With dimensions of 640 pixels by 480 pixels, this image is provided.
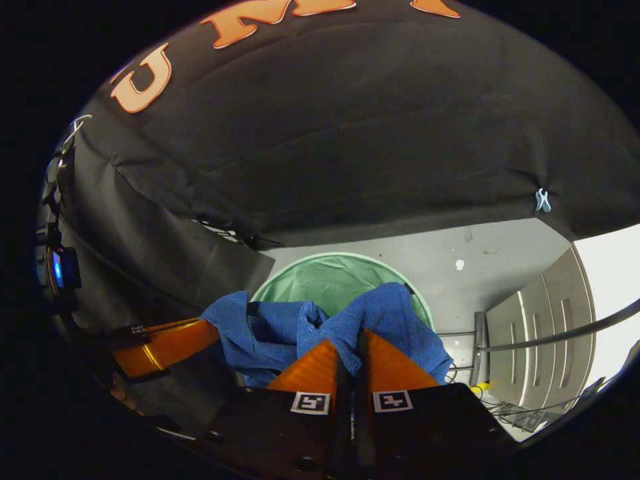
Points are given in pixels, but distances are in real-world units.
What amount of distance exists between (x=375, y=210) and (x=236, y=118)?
0.68 metres

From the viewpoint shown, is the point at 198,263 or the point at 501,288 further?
the point at 198,263

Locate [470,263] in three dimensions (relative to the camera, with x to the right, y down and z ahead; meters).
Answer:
(0.639, 0.110, 0.751)

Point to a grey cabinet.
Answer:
[533, 333]

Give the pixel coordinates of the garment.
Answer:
(379,313)

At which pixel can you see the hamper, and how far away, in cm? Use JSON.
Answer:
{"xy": [333, 277], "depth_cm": 53.3}

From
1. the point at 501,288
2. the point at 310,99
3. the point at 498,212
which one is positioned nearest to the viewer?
the point at 310,99

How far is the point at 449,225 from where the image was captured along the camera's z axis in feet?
2.88

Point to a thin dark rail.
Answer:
(610, 319)

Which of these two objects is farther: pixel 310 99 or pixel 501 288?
pixel 501 288

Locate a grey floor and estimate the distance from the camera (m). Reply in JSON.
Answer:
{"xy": [486, 257], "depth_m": 0.723}

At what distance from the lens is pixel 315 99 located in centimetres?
45.1

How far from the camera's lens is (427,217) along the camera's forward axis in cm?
89.9

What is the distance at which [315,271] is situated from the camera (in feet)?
1.67

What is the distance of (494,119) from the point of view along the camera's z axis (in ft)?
1.34

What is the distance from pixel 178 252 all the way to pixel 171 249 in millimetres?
42

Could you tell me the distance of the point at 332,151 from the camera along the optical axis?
62.9 centimetres

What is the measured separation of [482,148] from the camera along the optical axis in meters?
0.53

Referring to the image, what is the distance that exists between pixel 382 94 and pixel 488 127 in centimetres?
38.5

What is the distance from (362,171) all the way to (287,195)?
12.31 inches

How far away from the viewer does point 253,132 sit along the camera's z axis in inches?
21.62

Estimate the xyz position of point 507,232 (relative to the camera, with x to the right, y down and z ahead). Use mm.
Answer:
(867, -49, 718)
